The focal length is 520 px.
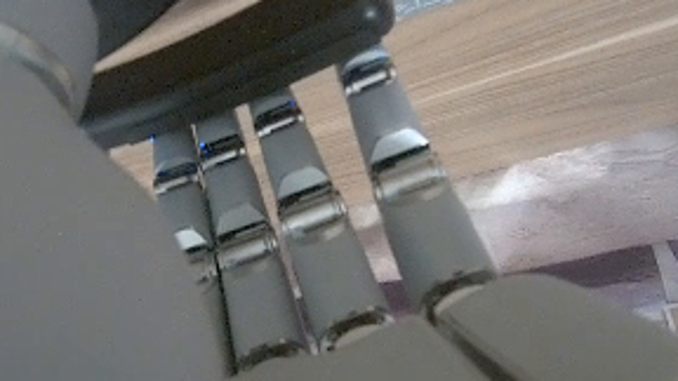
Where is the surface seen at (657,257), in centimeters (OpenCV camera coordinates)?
(25.9, 5.5, 49.8)

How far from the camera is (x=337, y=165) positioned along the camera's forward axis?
42.1cm

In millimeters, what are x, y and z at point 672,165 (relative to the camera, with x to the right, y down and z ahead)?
(265, -15, 497)

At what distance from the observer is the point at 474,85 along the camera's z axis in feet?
1.16

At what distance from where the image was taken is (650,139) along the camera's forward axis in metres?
0.50

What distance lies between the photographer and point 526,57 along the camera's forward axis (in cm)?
33.5

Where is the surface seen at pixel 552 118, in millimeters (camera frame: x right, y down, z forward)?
(148, -45, 423)

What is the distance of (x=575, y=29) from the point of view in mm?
321

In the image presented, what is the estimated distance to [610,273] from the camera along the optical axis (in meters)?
0.50

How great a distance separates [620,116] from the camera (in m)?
0.45

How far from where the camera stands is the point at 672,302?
48.7 cm

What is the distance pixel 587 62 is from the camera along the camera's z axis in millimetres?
357
